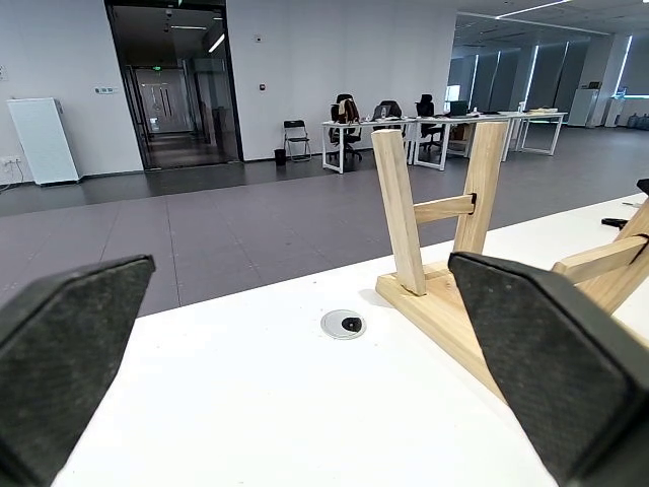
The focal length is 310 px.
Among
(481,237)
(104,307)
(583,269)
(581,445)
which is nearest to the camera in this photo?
(581,445)

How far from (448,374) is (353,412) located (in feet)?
0.371

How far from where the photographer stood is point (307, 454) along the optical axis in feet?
0.839

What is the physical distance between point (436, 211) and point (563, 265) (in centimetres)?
17.0

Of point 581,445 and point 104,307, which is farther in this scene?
point 104,307

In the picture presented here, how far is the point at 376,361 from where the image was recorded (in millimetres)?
347

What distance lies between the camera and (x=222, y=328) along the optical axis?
1.335 ft

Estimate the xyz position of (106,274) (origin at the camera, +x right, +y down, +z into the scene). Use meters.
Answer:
(-0.052, 0.004, 0.074)

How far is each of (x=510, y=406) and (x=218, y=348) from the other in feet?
1.161

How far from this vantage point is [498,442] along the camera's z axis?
258mm

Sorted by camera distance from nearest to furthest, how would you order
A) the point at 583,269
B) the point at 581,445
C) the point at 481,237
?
the point at 581,445 < the point at 583,269 < the point at 481,237

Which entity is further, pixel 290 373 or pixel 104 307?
pixel 290 373

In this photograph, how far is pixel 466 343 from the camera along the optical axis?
332 mm

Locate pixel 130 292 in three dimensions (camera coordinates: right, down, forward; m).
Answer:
(-0.052, 0.010, 0.084)

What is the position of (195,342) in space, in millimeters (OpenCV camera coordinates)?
(-157, 107, 382)

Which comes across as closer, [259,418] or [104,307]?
[104,307]

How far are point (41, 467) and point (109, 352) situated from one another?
0.090ft

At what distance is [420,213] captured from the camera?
15.56 inches

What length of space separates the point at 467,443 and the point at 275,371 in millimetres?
193

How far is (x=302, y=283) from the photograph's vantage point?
0.509m

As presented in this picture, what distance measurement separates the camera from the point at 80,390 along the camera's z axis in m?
0.065

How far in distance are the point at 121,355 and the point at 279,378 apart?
268mm

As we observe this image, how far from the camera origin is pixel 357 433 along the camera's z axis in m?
0.270
